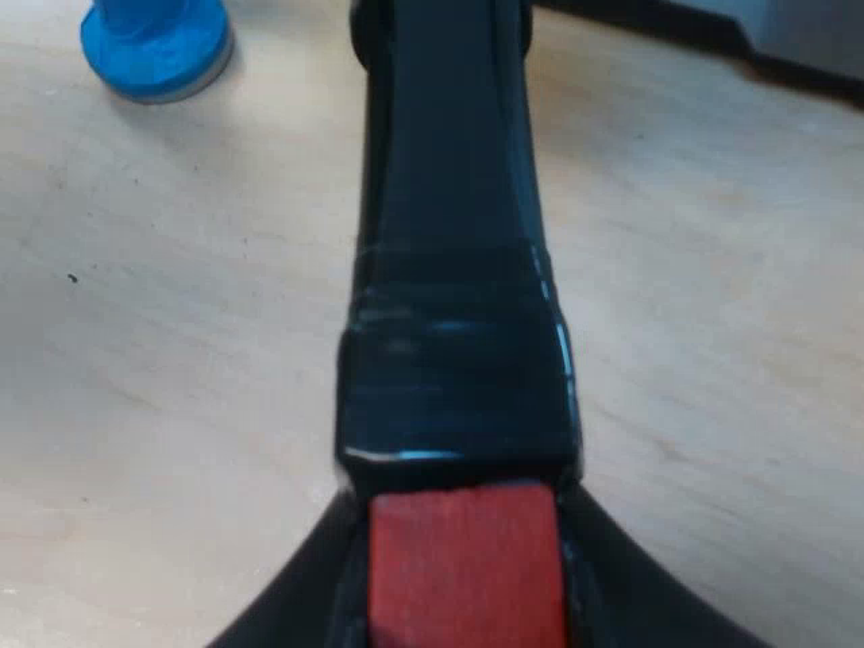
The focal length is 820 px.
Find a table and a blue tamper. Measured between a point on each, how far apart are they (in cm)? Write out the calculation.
Table: pixel (176, 351), depth ≈ 25.6 cm
Blue tamper: pixel (155, 47), depth ≈ 27.6 cm
Gap in the image plane ≈ 10.2 cm
Depth gap = 27.6 - 25.6 = 2.0 cm
Distance = sqrt(gap in the image plane^2 + depth gap^2) = sqrt(10.2^2 + 2.0^2) = 10.4 cm
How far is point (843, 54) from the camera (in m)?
0.25
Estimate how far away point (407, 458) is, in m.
0.09
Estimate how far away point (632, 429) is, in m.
0.24
